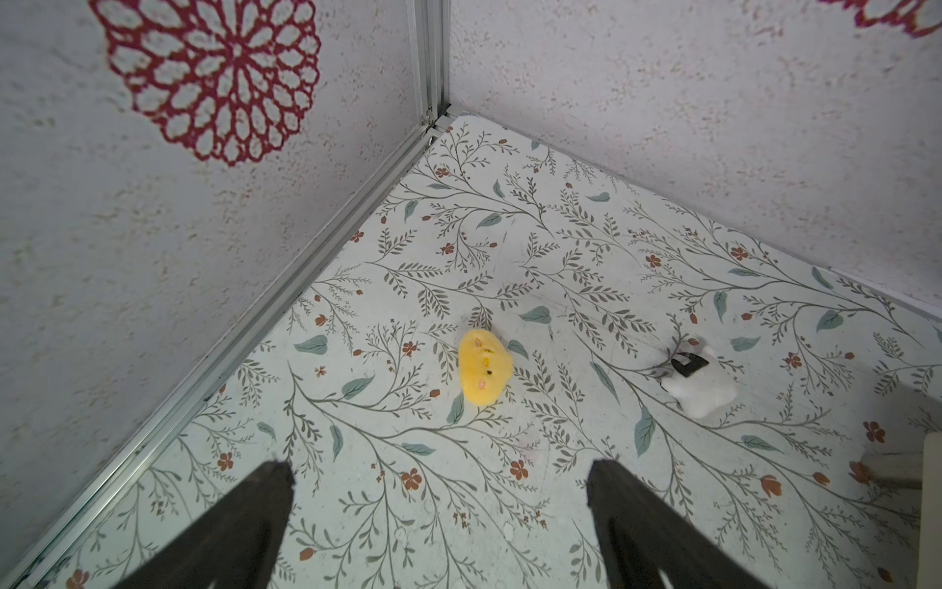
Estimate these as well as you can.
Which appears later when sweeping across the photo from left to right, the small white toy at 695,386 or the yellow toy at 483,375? the small white toy
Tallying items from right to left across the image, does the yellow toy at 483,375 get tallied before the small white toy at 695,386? no
